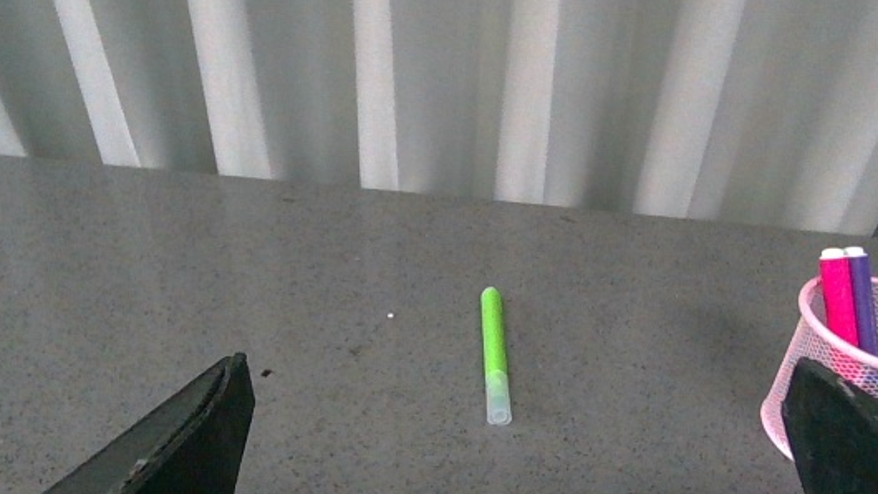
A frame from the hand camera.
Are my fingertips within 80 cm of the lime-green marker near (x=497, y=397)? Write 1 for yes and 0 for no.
1

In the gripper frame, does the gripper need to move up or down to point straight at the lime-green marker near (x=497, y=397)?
down

